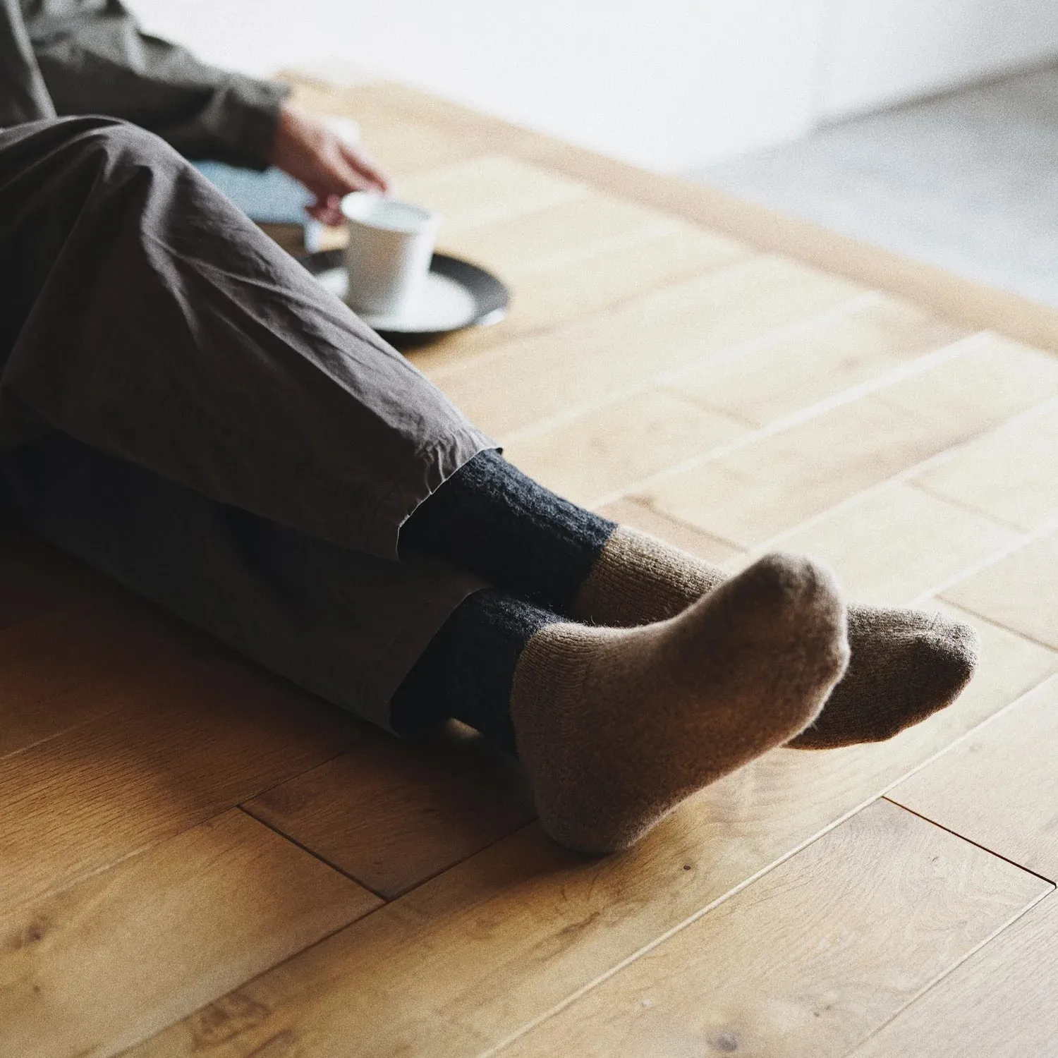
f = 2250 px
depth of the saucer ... 1.91 metres
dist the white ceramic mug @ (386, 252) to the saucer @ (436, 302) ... 0.11 metres
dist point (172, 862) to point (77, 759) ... 0.11 metres
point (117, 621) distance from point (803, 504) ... 0.53 metres
